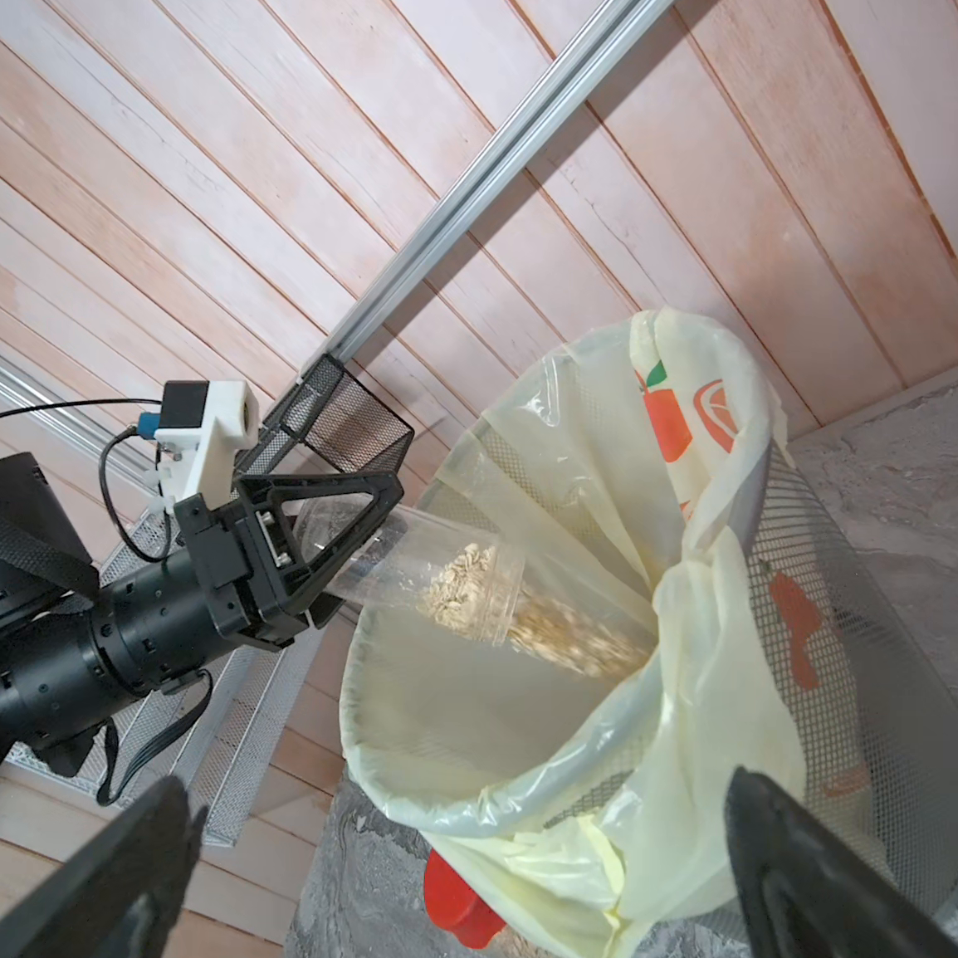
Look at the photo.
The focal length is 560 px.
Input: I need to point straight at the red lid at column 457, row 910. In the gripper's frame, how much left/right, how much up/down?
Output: Left 0.8 cm, then down 31.0 cm
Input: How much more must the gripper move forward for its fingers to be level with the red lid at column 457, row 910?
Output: 15.2 cm
